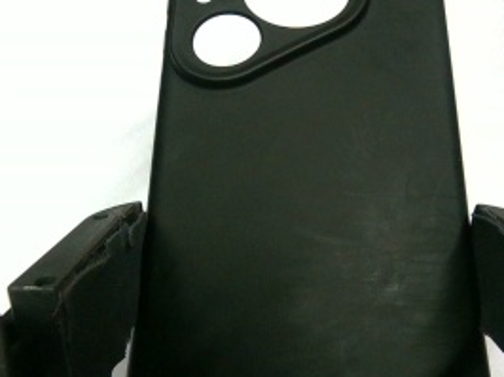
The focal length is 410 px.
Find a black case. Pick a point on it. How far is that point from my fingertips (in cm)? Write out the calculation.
Where the fingertips would meet: pixel (302, 242), depth ≈ 11.4 cm
Black case: pixel (309, 338), depth ≈ 8.0 cm
Ahead = object depth - fingertip depth = 8.0 - 11.4 = -3.4 cm
Right of the fingertips ≈ -0.1 cm
Down from the fingertips ≈ 1.6 cm
Straight-line distance = √(ahead² + right² + down²) = √((-3.4)² + (-0.1)² + 1.6²) = 3.8 cm
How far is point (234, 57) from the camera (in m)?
0.097
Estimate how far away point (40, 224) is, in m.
0.181
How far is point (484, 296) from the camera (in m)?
0.085
